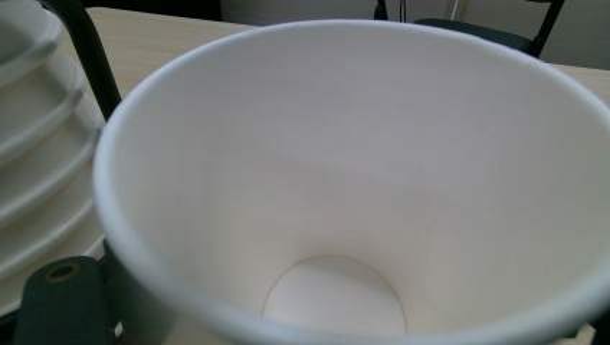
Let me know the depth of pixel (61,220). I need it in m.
Approx. 0.085 m

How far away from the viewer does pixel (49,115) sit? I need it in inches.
Approx. 3.1 in

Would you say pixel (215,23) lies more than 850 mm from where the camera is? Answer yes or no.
No

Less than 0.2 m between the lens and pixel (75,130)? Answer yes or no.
Yes

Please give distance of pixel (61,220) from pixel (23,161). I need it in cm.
Approx. 1.9 cm

